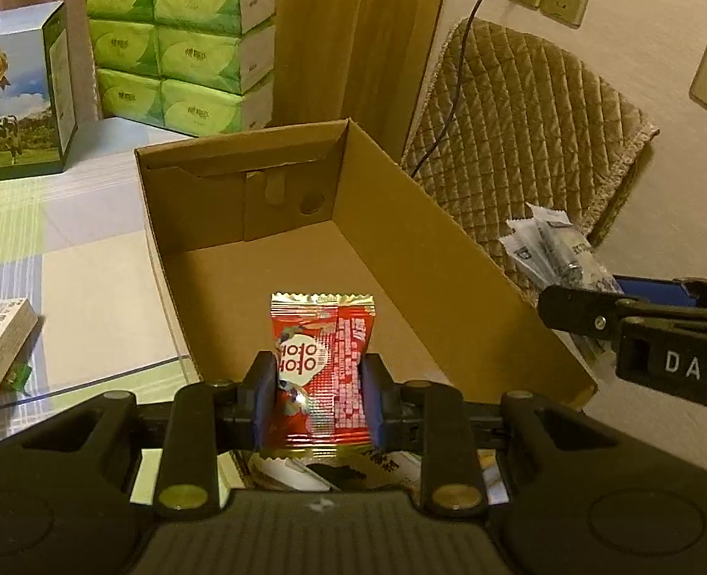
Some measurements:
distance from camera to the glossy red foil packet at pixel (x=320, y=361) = 15.3 cm
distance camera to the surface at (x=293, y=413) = 14.6 cm
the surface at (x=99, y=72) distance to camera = 55.7 cm
